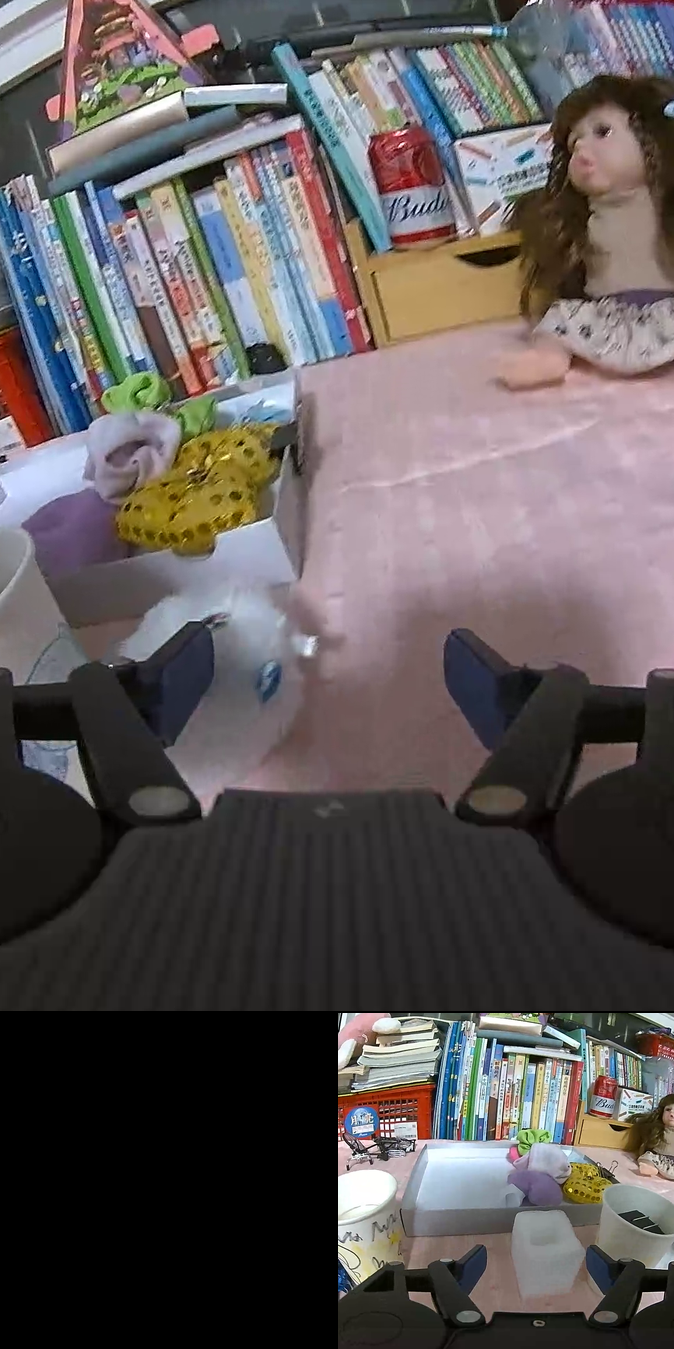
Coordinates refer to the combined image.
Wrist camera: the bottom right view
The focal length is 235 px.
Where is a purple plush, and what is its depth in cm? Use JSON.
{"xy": [536, 1189], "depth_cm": 29.4}
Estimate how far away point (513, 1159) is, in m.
0.42
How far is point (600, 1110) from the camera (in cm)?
58.5
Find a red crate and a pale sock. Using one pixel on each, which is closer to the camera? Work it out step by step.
Red crate: at (373, 1115), depth: about 43.3 cm
Pale sock: at (545, 1160), depth: about 33.2 cm
Comparison: 33.2 < 43.3
Answer: pale sock
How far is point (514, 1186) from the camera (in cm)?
27.7
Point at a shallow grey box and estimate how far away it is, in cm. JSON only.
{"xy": [458, 1219], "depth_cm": 23.1}
